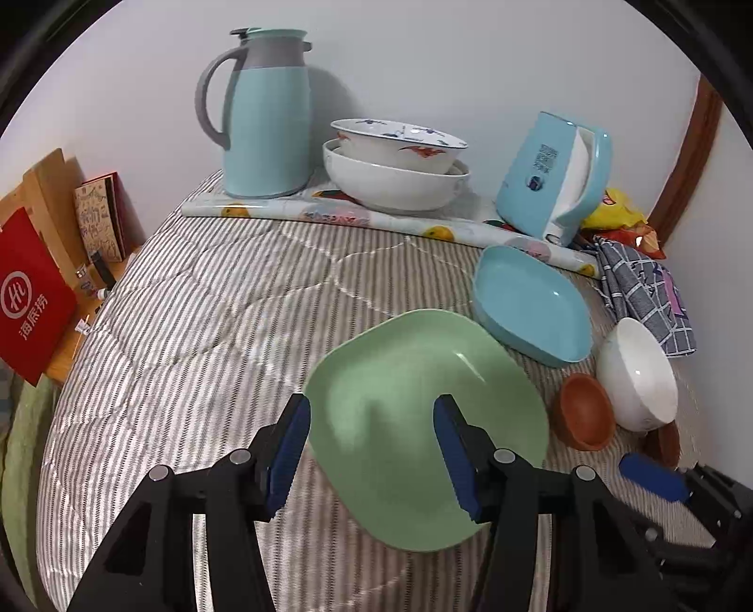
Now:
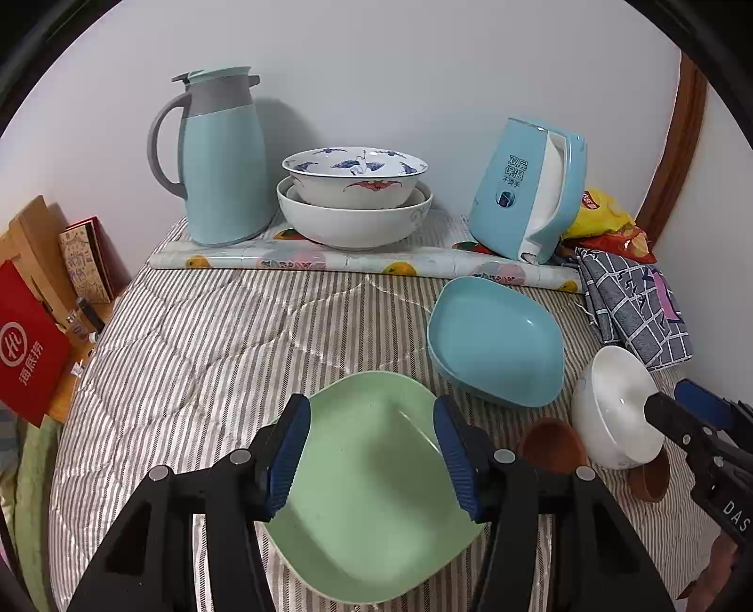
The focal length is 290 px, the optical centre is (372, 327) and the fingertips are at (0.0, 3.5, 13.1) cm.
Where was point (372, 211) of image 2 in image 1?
[421, 173]
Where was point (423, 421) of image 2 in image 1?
[476, 359]
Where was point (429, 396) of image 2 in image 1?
[483, 335]
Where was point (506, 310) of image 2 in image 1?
[537, 281]
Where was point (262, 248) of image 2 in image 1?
[304, 202]
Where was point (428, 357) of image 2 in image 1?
[470, 312]
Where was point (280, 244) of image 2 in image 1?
[321, 200]
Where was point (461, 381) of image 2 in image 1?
[505, 330]
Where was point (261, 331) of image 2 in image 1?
[306, 275]
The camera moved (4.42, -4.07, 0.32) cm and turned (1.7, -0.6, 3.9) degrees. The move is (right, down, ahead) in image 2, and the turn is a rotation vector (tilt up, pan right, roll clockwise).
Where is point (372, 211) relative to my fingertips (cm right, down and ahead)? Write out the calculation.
Match in image 1: (421, 173)
Lens distortion: too large to triangulate
Depth ≈ 26.7 cm
Right of the camera ≈ 0.0 cm
Down from the camera ≈ -11.3 cm
Offset = (right, down, depth) − fingertips = (0.0, -11.3, 26.7) − (0.0, 3.5, 13.1) = (0.0, -14.8, 13.6) cm
Would closing now pinch that exact spot? no
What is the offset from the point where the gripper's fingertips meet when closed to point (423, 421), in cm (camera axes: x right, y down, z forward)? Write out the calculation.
Match in image 1: (476, 359)
Lens distortion: too large to triangulate
Depth ≈ 19.9 cm
Right of the camera ≈ 3.7 cm
Down from the camera ≈ 6.8 cm
Offset = (right, down, depth) − fingertips = (3.7, 6.8, 19.9) − (0.0, 3.5, 13.1) = (3.7, 3.3, 6.8) cm
Would closing now pinch that exact spot? no
